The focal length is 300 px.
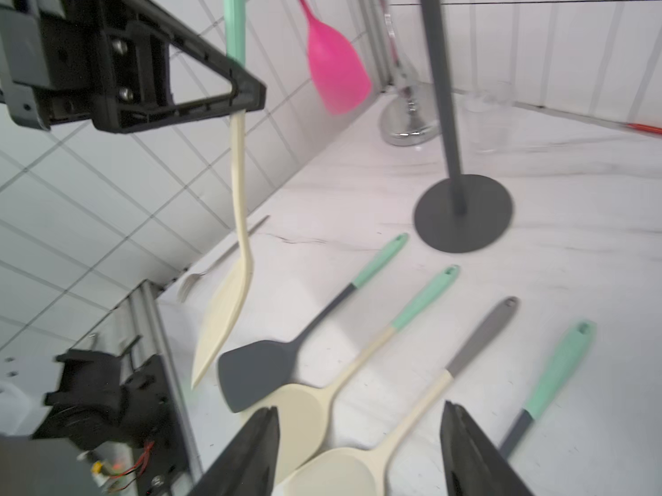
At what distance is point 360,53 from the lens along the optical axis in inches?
28.14

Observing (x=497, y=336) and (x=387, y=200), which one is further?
(x=387, y=200)

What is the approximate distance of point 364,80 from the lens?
46.8 cm

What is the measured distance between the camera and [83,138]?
52.5 cm

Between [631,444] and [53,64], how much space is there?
0.462 meters

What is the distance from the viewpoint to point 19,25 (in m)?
0.145

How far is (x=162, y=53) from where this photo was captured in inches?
7.12

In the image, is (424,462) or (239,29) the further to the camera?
(424,462)

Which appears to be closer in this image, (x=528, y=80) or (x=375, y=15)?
(x=528, y=80)

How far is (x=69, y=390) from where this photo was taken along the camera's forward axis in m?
0.359

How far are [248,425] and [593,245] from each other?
0.417 metres

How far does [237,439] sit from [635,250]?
43.2 cm

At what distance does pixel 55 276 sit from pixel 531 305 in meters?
0.781

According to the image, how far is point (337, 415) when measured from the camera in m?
0.355

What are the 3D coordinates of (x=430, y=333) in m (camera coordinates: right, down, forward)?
(0.124, 0.098, 0.357)

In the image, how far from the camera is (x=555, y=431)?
0.257 meters

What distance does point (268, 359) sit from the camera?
0.422 m

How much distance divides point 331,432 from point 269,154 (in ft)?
1.842

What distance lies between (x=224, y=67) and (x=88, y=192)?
52.1cm

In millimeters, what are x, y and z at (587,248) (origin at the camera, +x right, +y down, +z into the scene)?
(305, 1, 329)

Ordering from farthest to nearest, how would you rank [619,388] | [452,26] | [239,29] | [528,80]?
1. [452,26]
2. [528,80]
3. [619,388]
4. [239,29]

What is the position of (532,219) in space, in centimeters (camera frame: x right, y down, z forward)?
(27.1, -3.6, 37.9)

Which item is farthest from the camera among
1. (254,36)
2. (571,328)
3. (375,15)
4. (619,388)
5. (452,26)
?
(375,15)
